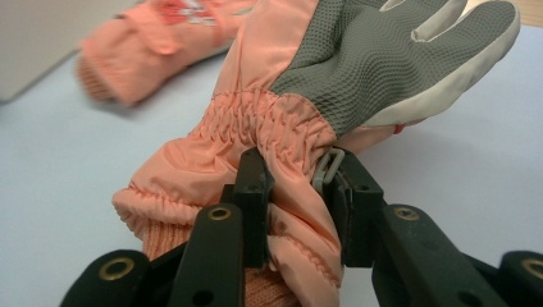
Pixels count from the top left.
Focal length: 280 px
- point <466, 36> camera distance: 113 mm
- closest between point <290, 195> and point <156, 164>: point <290, 195>
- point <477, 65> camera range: 104 mm
